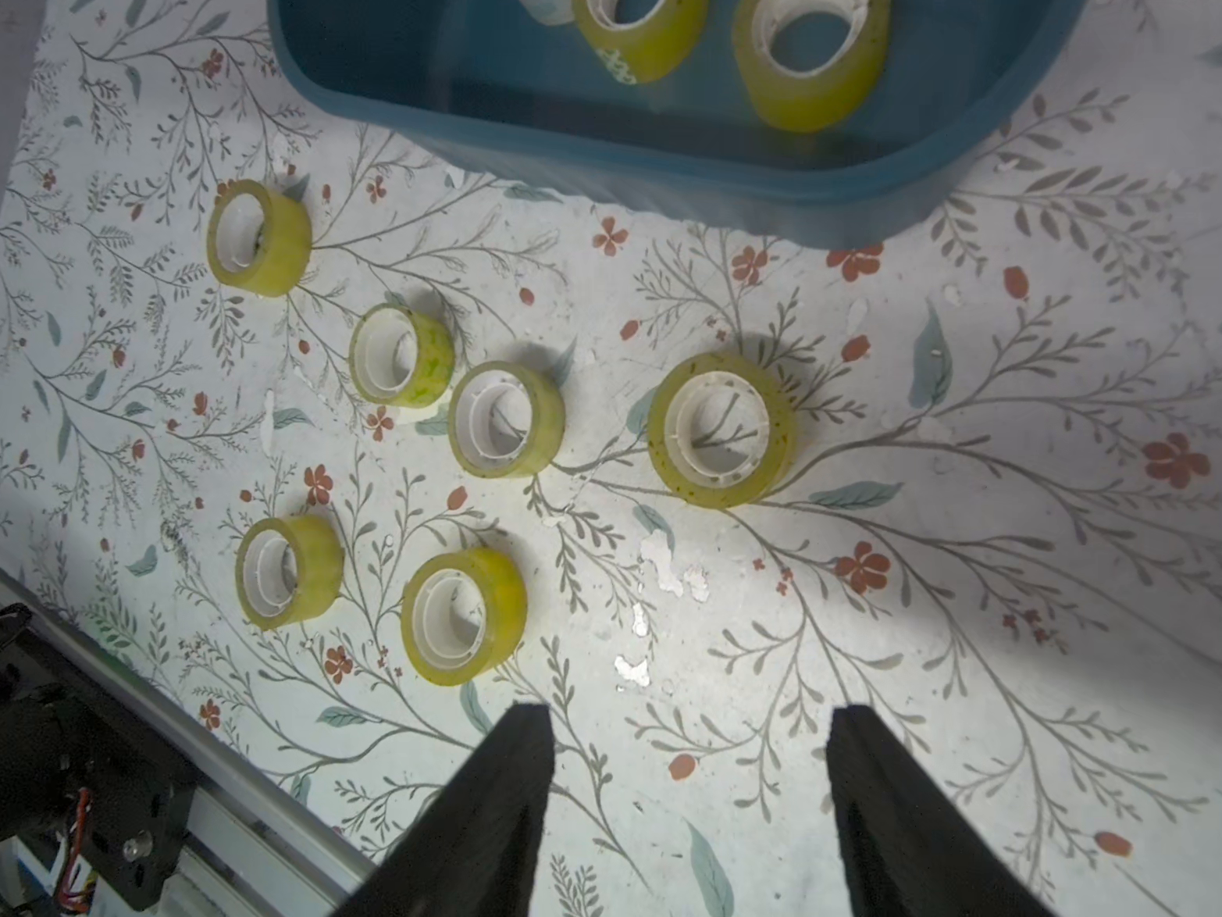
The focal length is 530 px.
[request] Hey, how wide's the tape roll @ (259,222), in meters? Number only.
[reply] 0.053
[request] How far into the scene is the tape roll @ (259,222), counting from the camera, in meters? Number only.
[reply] 0.268
